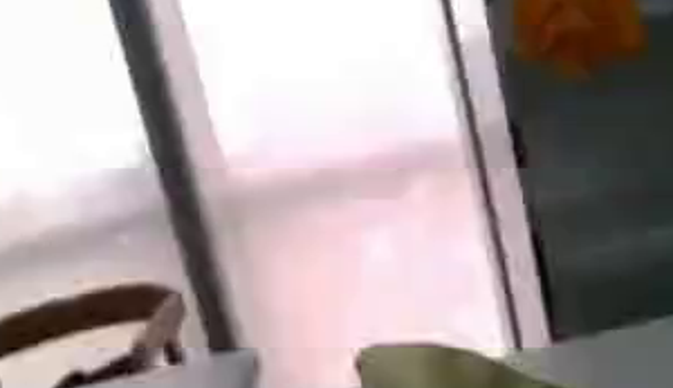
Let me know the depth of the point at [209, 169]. 179cm
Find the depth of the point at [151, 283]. 175cm
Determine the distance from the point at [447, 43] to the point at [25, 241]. 112cm
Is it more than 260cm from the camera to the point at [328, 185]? No
